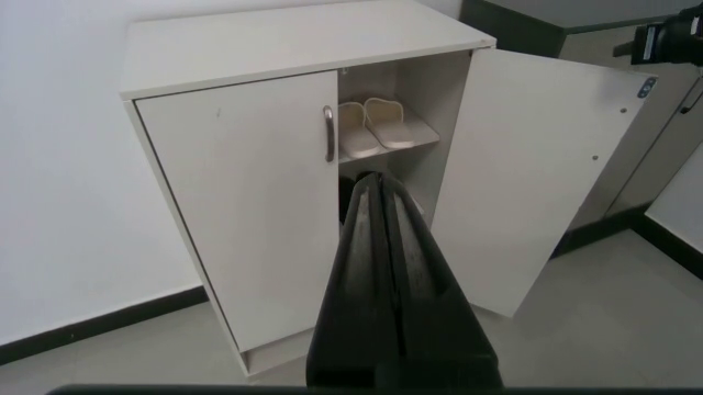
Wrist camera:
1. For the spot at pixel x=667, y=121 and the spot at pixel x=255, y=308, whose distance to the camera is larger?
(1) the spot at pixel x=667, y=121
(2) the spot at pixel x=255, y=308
1
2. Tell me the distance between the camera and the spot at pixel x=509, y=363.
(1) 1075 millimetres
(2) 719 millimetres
1
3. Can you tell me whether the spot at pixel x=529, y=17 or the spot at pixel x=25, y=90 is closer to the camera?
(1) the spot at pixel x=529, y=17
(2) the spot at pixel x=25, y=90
2
